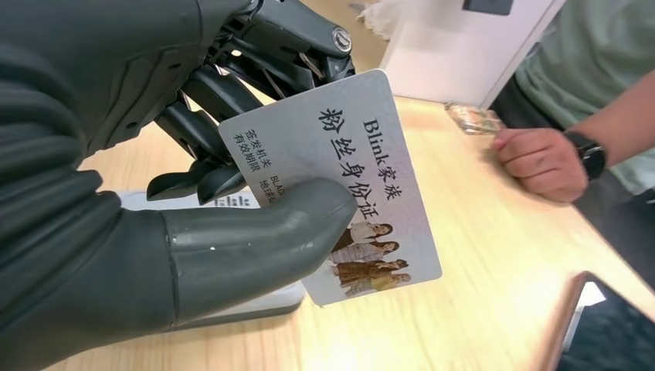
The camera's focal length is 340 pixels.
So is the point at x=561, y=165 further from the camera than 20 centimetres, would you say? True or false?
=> true
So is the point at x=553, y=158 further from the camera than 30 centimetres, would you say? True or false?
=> true
